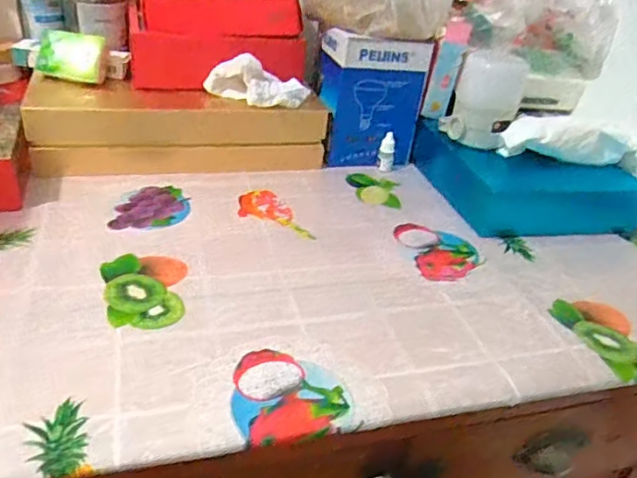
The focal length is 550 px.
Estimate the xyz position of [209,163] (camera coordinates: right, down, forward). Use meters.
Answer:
(-0.141, -0.098, 0.711)

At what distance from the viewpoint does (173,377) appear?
15.94 inches

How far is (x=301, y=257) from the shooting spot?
0.557m

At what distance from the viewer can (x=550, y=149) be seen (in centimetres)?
65.0

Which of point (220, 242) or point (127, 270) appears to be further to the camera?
point (220, 242)

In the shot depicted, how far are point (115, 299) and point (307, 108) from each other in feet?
1.186

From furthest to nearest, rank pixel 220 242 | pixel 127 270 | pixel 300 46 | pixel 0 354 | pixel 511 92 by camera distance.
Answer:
pixel 300 46, pixel 511 92, pixel 220 242, pixel 127 270, pixel 0 354

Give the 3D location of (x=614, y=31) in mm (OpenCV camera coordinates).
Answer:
(385, -269, 714)

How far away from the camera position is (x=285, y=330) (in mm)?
463

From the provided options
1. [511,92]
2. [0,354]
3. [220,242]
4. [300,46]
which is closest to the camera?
[0,354]

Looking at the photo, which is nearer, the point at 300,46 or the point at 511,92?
the point at 511,92

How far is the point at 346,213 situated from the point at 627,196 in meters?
0.345

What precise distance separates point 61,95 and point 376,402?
1.702 feet

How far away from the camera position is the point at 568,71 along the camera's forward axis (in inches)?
29.49

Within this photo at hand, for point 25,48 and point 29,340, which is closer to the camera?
point 29,340

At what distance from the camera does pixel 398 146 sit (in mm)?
768

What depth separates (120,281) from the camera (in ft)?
1.611

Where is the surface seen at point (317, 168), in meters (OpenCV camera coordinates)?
(-0.002, -0.094, 0.733)

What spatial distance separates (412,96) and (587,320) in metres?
0.368

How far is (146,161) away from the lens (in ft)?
2.257

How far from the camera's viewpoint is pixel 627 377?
467 millimetres

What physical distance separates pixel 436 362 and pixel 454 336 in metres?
0.040

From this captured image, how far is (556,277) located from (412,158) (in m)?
0.279
